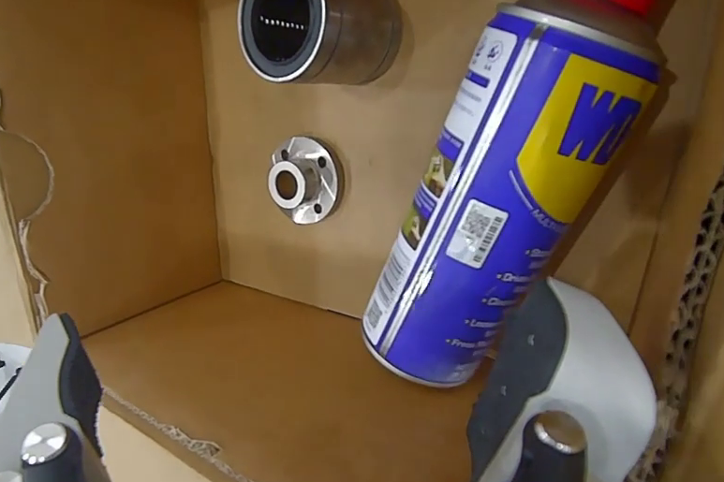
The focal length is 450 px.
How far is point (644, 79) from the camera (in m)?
0.118
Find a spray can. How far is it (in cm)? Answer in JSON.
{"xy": [532, 162], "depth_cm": 13.4}
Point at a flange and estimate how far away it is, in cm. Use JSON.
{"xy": [303, 181], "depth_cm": 23.5}
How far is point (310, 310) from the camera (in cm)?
28.2
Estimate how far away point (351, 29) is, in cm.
17.8
